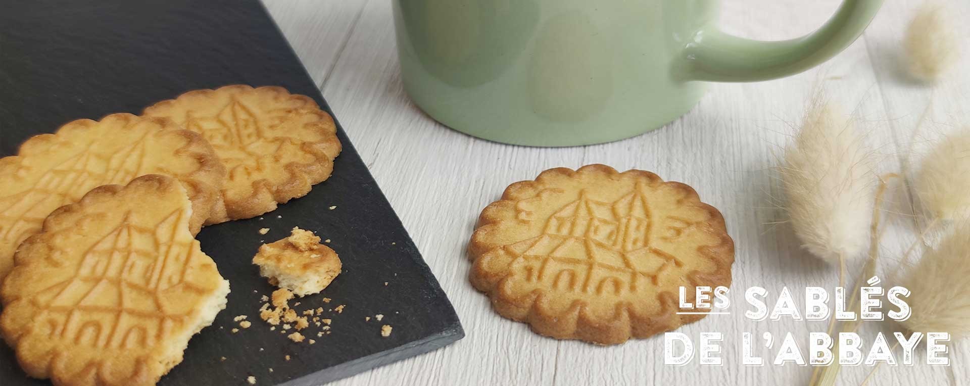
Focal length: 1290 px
### Report the point-to-point distance between the shortbread cookie seen at <597, 252> and the broken cookie piece seen at <298, 263>. Roughly is fine. Tell me briefly.
Around 7 centimetres.

### Report the point-to-point distance between the scalloped edge cookie seen at <577, 311> and the dried bunny tail grass seen at <828, 184>. Roughly is fine. Tell me briefly.
Around 7 centimetres.

### Report the point-to-point distance between pixel <292, 112> and pixel <619, 197>. Roughly is fine. Tell me briefly.
Around 10 centimetres.

### Report the point-to-point distance between pixel <233, 149> and pixel <590, 185>. Roughly is fine. Tell me briefly.
Around 9 centimetres.

### Estimate how far from the lens the scalloped edge cookie seen at <577, 311> is. Roughly is fine. Answer in a sentence.
The scalloped edge cookie seen at <577, 311> sits about 30 centimetres away.

### How far back from the lens is the broken cookie piece seen at <298, 263>? Roughly is fine. Answer in a sentence.
That's 31 centimetres.

